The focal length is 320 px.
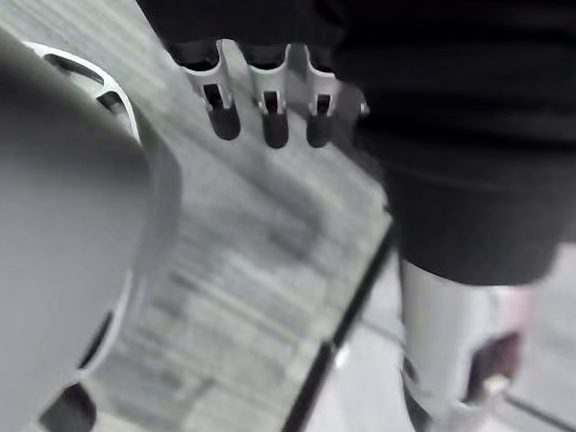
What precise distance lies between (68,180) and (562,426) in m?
0.482

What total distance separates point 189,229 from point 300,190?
23.8 centimetres

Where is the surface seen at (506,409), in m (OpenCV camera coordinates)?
(0.264, 0.234, 0.374)

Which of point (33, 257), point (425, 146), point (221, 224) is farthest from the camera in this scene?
point (221, 224)

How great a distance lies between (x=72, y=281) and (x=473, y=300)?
119 millimetres

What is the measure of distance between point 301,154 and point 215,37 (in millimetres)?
587

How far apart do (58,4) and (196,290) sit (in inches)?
21.77

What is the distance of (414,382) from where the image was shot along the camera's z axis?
0.310ft

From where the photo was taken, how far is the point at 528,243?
0.195 ft

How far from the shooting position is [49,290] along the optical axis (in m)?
0.101

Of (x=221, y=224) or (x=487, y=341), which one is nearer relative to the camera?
(x=487, y=341)

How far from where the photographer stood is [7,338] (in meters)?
0.093

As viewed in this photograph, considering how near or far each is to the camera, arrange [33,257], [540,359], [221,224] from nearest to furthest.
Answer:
[33,257]
[540,359]
[221,224]

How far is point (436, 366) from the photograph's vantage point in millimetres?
83

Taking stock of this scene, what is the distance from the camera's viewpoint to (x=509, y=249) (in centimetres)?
6.0

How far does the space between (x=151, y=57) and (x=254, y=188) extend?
0.310 m

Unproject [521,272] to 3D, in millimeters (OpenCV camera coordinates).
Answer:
(48, 12, 64)

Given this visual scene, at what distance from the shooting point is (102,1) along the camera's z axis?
0.573 m

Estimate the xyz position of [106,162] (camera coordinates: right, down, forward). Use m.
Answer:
(-0.066, -0.020, 0.118)

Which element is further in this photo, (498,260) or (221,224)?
(221,224)

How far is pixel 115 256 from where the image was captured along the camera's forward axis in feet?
0.412

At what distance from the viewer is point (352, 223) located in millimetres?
718
